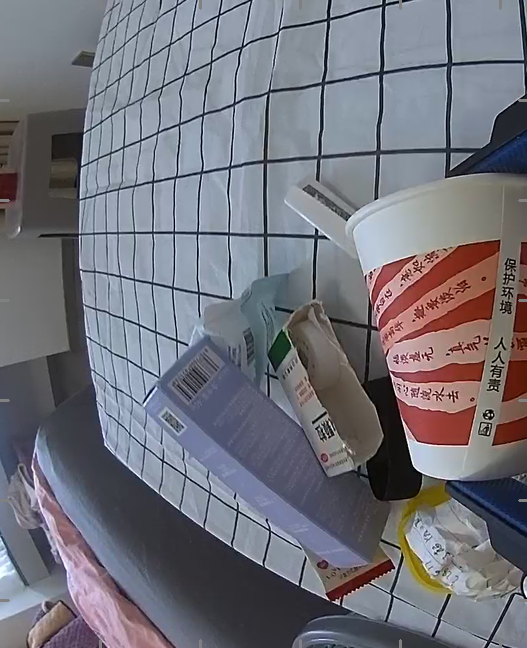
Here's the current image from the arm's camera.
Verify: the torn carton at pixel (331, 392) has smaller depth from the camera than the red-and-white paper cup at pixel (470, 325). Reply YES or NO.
NO
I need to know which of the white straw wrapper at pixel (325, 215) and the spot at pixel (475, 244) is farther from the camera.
The white straw wrapper at pixel (325, 215)
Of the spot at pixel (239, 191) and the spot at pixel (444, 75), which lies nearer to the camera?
The spot at pixel (444, 75)
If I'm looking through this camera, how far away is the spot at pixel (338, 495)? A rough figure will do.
0.21 m
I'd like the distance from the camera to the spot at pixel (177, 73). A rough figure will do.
0.31 m
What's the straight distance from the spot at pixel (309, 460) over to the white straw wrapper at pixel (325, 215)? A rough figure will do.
0.13 m
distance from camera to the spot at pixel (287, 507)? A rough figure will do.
0.19 m
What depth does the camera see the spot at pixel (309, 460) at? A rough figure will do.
0.21 m
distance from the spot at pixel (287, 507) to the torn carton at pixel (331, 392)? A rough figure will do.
0.06 m
